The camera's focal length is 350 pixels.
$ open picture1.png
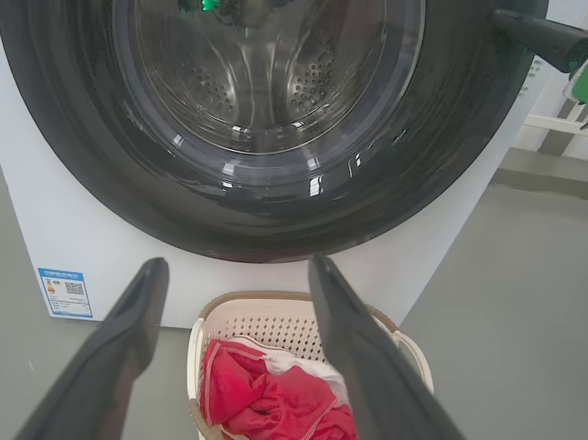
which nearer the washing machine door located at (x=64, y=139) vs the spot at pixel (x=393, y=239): The washing machine door located at (x=64, y=139).
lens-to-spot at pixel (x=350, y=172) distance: 17 inches.
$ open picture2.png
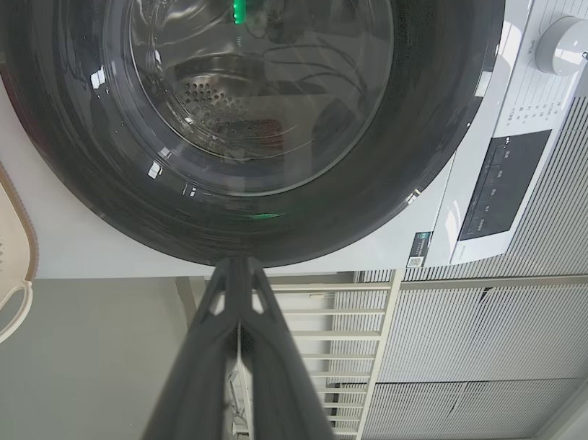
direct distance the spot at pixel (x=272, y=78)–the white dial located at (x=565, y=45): 12 inches.
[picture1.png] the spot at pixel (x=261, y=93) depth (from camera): 17 inches.
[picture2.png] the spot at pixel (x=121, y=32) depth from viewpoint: 15 inches.
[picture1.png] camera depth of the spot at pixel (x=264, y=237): 17 inches.
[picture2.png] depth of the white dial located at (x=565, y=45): 16 inches.
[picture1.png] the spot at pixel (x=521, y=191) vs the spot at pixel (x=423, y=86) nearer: The spot at pixel (x=423, y=86).
